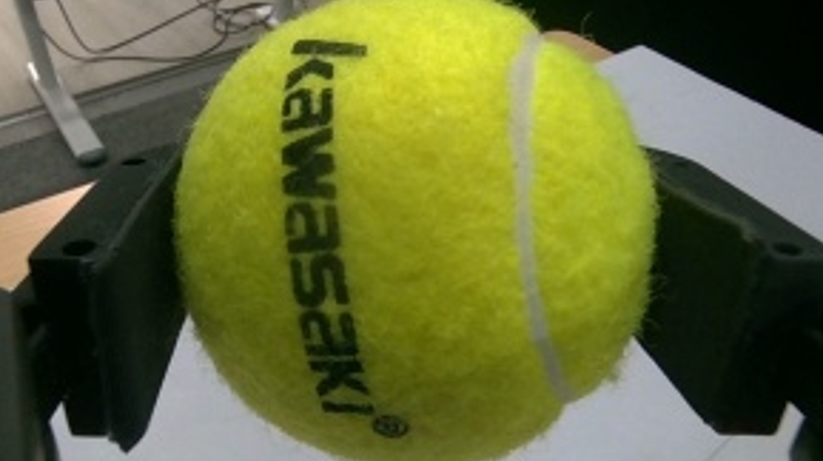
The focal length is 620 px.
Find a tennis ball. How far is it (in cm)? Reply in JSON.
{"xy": [414, 203], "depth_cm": 7.1}
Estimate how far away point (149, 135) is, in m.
1.67
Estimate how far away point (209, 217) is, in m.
0.08
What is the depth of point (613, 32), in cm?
142.8
